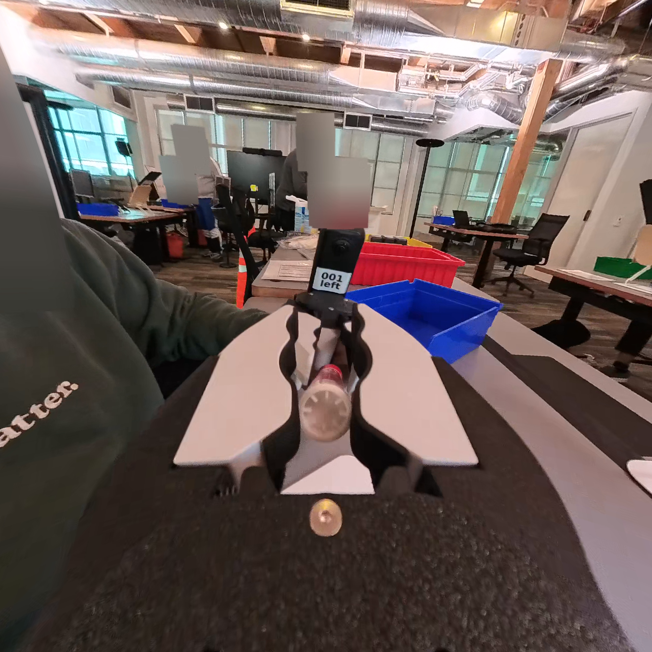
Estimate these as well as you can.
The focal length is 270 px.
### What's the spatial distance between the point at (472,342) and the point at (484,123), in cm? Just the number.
595.3

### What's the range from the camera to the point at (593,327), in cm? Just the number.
296.2

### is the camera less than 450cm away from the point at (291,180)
Yep.

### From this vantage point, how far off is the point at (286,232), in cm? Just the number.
156.5

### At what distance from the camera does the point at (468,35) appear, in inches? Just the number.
111.2

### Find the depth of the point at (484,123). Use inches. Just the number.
184.9

